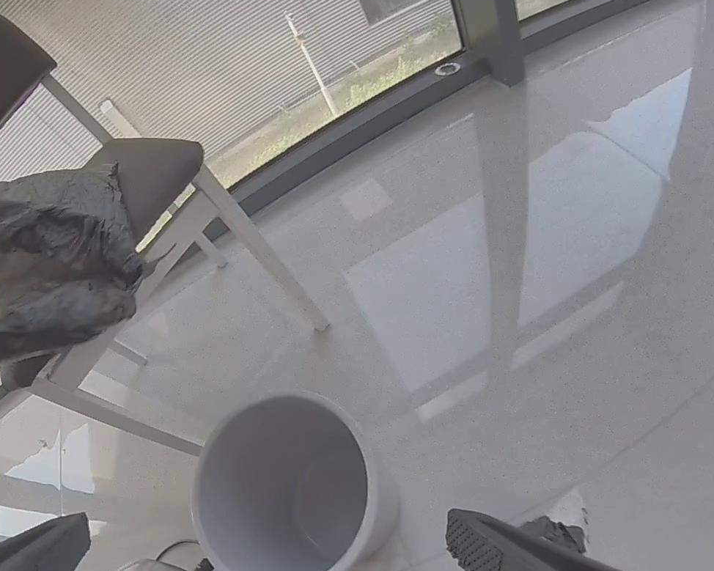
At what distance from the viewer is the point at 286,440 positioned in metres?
0.486

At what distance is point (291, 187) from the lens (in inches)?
39.49

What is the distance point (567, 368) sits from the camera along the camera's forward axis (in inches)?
22.34

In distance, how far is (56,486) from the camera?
0.692 metres

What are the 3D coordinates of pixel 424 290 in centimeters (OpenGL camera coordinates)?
(12.7, -0.8, -72.3)

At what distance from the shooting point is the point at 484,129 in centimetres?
91.4

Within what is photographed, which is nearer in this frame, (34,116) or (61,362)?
(61,362)

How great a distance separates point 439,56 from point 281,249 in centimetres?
72.2

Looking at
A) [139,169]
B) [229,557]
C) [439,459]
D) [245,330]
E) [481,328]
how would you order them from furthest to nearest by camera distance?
[245,330], [481,328], [439,459], [139,169], [229,557]

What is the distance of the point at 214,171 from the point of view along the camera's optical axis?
98.1 cm

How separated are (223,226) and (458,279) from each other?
24.89 inches

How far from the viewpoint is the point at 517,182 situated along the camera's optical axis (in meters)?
0.795

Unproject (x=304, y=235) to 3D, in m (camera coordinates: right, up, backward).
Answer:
(-0.123, 0.120, -0.903)

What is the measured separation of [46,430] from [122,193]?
2.962 feet

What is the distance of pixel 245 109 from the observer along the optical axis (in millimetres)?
908

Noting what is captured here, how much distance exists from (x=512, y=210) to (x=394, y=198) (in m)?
0.261

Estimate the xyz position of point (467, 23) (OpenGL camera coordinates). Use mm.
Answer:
(328, 708, -944)

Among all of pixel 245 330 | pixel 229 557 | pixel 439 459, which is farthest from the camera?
pixel 245 330

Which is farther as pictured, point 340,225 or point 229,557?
point 340,225

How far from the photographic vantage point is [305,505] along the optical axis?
54.8 centimetres

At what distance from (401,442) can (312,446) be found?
0.145 metres

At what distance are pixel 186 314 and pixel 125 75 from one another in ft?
1.973

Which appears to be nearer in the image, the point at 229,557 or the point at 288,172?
the point at 229,557
